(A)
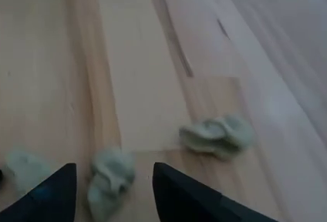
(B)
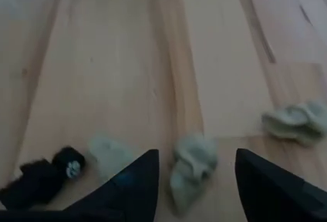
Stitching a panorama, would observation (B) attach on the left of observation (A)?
Yes
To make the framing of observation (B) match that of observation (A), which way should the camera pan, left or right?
Right
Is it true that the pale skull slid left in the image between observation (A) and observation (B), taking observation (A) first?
No
